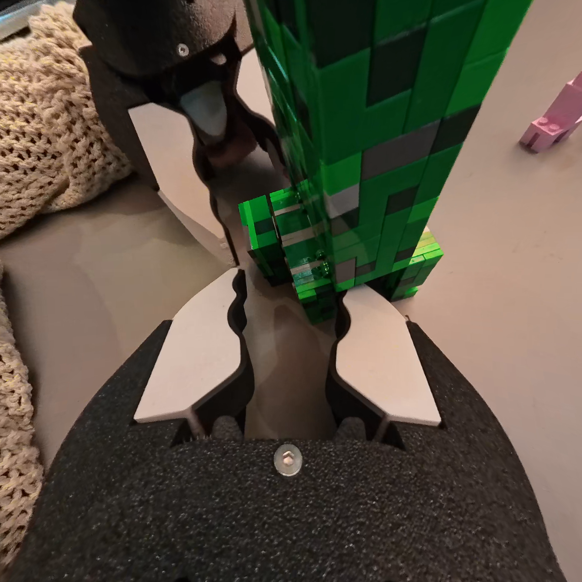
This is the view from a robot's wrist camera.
Q1. What depth does the camera see the spot at pixel 565,278 at, in centimeters? Reply in plain English.
A1. 13.5cm from the camera.

Q2. What depth does the camera see the spot at pixel 460,370 at, in centimeters? Reply in plain English.
A2. About 12.9cm.

Q3. From the camera's point of view, which is nearer: the spot at pixel 63,137 or the spot at pixel 551,511? Reply in plain English.
A3. Going with the spot at pixel 551,511.

Q4. Pick the farther one: the spot at pixel 436,299 or the spot at pixel 15,332. Reply in plain English.
A4. the spot at pixel 15,332

Q5. Camera distance of the spot at pixel 144,122, in centimeters? Reply in plain English.
A5. About 12.5cm.

Q6. Checking: how far is the spot at pixel 565,278 from the spot at pixel 436,299, in centimeters? Reply in plain English.
A6. About 6.7cm apart.

